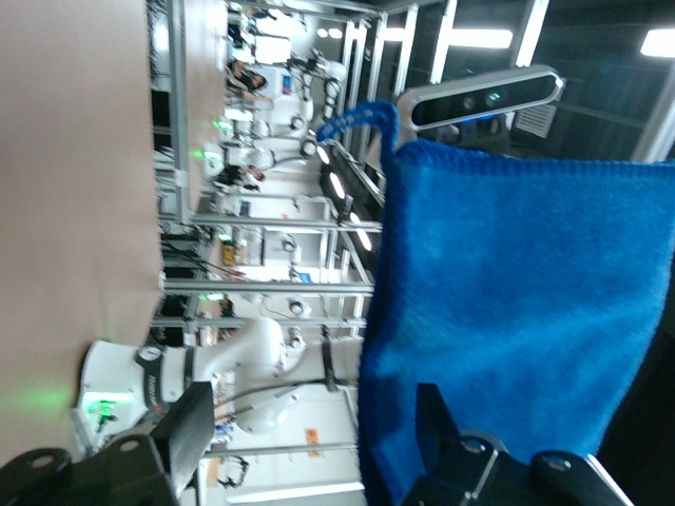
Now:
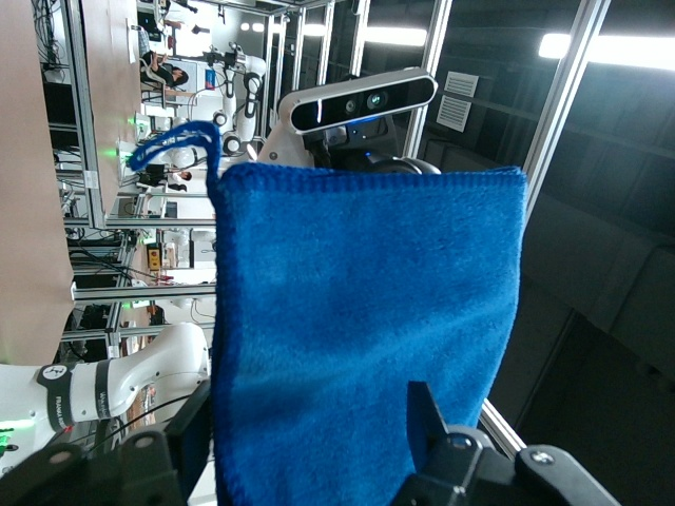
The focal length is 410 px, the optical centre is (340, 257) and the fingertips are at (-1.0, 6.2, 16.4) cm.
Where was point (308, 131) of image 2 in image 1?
[425, 128]
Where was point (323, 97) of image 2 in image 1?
[443, 94]
